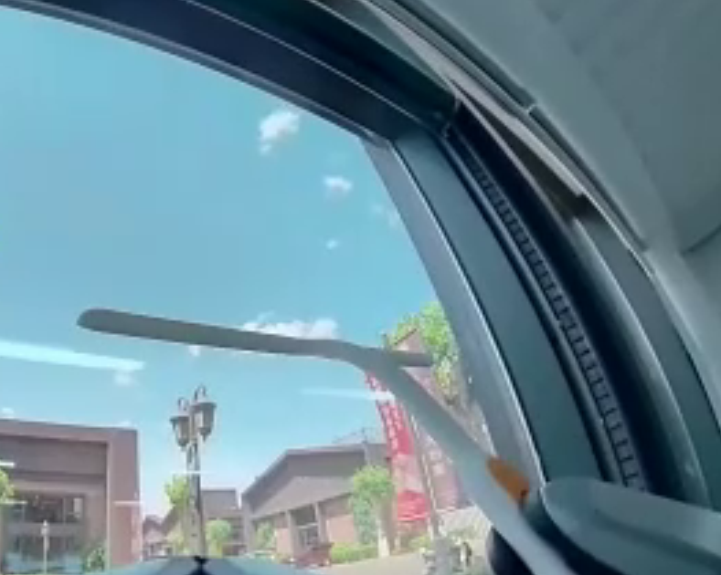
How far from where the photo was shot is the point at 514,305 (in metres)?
0.447

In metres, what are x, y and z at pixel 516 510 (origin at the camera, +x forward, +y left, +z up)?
(0.124, -0.053, -0.066)

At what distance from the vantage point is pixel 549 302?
0.432 metres

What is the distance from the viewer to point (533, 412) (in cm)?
40.1

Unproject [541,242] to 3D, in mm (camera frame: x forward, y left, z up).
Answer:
(474, -196, 51)

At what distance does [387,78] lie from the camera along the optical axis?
0.512m

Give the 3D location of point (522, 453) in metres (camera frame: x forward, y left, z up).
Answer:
(0.406, -0.166, -0.154)

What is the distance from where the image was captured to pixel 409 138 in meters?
0.599

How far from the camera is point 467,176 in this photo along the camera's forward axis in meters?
0.532

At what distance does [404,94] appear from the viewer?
532 mm

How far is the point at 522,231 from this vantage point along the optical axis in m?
0.477

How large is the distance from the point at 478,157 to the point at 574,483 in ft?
1.583

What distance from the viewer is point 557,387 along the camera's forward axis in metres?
0.395
